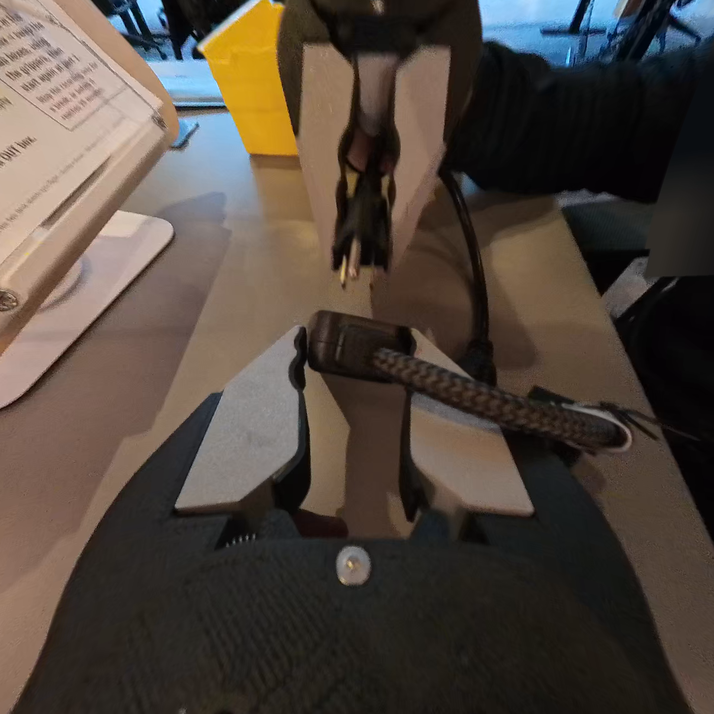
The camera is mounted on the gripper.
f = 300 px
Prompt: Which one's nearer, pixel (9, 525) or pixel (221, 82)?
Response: pixel (9, 525)

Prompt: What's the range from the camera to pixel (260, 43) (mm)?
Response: 399

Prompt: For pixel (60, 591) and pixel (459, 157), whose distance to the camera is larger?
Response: pixel (459, 157)

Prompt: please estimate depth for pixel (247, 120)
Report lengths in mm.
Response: 352

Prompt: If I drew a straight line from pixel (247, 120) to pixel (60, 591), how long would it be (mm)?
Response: 448

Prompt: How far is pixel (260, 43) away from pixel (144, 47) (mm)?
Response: 3949

